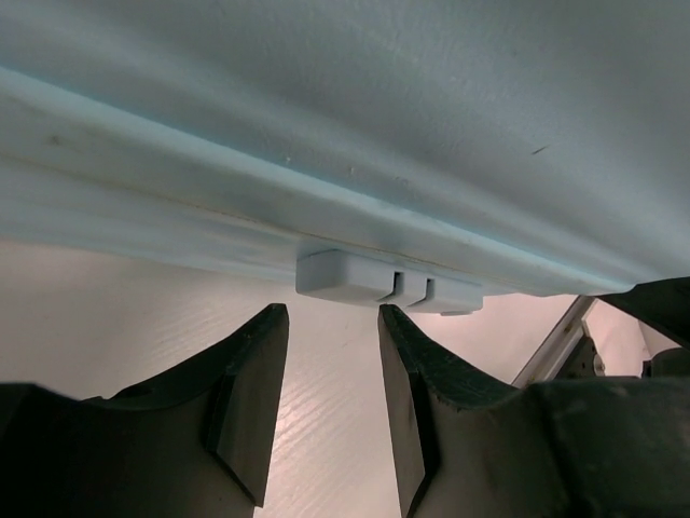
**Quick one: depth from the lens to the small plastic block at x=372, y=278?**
13.6 cm

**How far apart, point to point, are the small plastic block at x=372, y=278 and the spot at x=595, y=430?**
10.6 cm

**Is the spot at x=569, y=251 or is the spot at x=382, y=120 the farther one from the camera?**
The spot at x=569, y=251

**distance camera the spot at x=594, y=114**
6.9 cm

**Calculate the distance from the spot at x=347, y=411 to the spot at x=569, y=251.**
16.1 cm

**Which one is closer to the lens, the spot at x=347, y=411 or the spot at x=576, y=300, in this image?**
The spot at x=347, y=411

